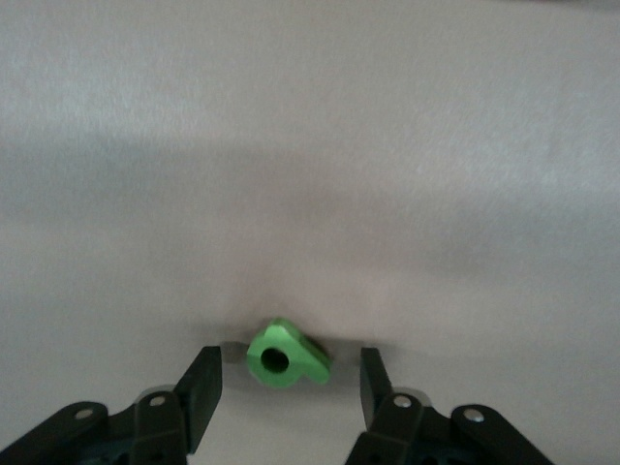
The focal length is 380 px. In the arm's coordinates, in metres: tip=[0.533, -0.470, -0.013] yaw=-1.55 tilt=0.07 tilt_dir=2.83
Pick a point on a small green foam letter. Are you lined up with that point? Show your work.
Small green foam letter: pixel (286, 356)
Spot straight below the gripper: (289, 378)
Offset right in the picture ≈ -0.001 m
Offset up in the picture ≈ 0.015 m
Picture right, in the arm's axes = (cos(yaw), sin(yaw)) = (cos(-1.55), sin(-1.55)) = (0.021, -1.000)
Picture up, in the arm's axes = (-sin(yaw), cos(yaw)) = (1.000, 0.021)
Move = offset right × picture right + offset up × picture up = -0.001 × (0.021, -1.000) + 0.015 × (1.000, 0.021) = (0.015, 0.001) m
Target = tip + move = (0.533, -0.470) + (0.015, 0.001) = (0.548, -0.469) m
Length of the move = √(0.015² + 0.001²) = 0.015 m
Lined up (within 0.02 m)? 0.015 < 0.02, so yes
